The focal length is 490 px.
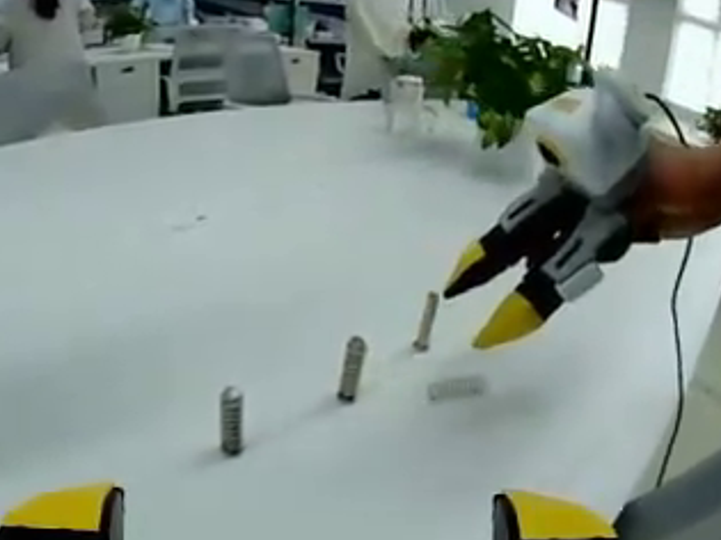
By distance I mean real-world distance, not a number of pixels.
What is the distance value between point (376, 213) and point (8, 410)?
0.550m

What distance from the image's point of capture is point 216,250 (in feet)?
1.837

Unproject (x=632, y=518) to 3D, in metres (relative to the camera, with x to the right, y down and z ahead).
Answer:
(0.213, 0.187, 0.294)

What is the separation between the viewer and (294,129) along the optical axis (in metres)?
1.111

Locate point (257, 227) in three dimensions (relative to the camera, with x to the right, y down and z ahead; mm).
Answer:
(-135, -56, 626)

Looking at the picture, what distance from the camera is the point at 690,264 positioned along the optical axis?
0.735 m

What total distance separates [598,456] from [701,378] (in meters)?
2.013

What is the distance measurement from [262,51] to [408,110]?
1878mm

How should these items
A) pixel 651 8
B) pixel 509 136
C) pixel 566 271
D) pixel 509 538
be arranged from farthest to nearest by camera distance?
pixel 651 8
pixel 509 136
pixel 566 271
pixel 509 538

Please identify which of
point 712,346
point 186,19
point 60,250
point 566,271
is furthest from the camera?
point 186,19

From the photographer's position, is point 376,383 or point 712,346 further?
point 712,346

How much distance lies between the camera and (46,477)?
0.849ft

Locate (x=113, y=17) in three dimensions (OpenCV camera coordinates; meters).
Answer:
(-1.847, -1.961, 2.998)

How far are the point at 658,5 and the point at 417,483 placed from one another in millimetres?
6024

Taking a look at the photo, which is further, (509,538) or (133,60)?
(133,60)

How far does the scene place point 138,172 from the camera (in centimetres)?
76.5

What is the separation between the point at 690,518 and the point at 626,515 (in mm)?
62

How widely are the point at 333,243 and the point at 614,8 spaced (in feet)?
19.330

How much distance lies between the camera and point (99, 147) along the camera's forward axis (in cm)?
87.4

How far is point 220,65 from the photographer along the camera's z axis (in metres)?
2.655

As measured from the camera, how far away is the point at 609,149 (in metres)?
0.262

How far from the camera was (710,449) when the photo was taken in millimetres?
1403

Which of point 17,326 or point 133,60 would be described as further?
point 133,60
